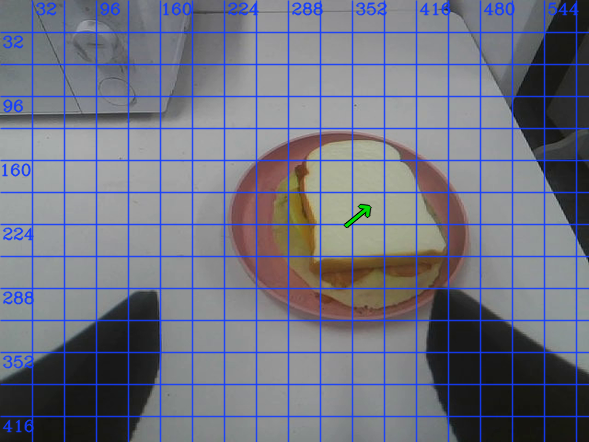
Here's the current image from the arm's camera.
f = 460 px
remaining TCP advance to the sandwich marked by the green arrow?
256 millimeters.
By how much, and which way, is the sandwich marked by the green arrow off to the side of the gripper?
67 millimeters right.
